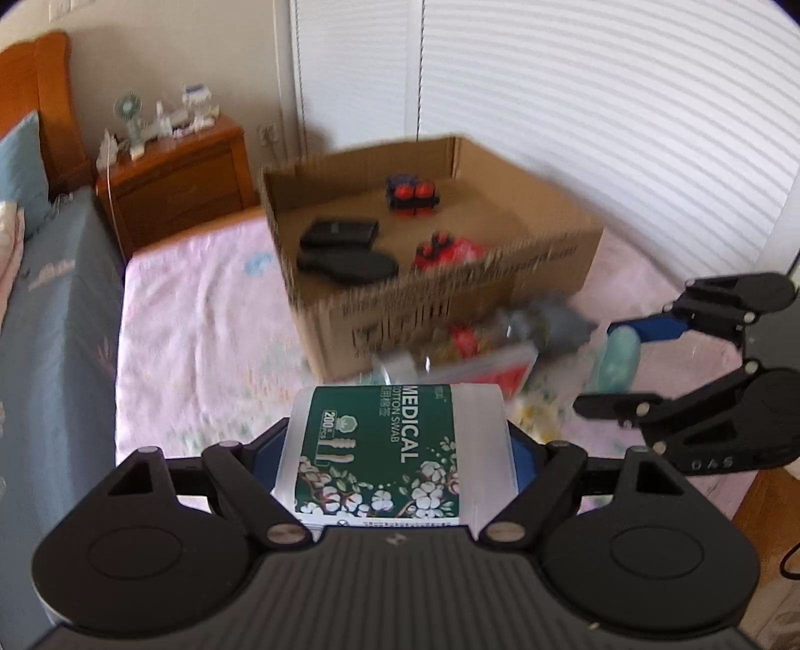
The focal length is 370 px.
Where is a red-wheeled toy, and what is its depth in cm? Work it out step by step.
Position in the image: (445, 249)
Opposite edges: (416, 253), (474, 243)
Size in the image = sqrt((474 - 416)**2 + (253 - 243)**2) = 59 px
Physical size ~ 4.9 cm
Depth = focal length * physical size / size in the image = 370 * 4.9 / 59 = 30.7 cm
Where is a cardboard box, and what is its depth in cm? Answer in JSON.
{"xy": [334, 335], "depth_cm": 22.3}
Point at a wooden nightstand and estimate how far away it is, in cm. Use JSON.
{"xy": [190, 181], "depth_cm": 91.6}
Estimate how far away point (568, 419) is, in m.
0.241
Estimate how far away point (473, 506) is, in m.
0.104
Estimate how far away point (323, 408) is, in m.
0.131
